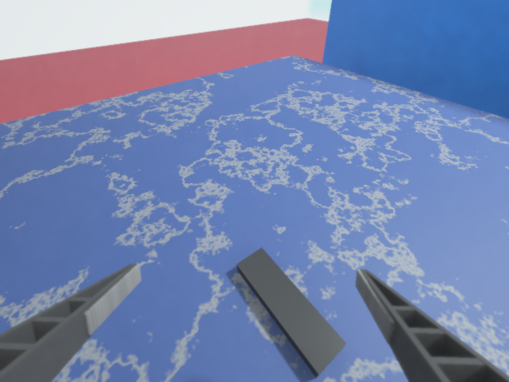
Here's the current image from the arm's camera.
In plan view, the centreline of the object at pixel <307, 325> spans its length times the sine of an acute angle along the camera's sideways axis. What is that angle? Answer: ~34°
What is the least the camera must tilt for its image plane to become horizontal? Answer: ~46°
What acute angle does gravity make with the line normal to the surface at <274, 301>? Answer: ~0°
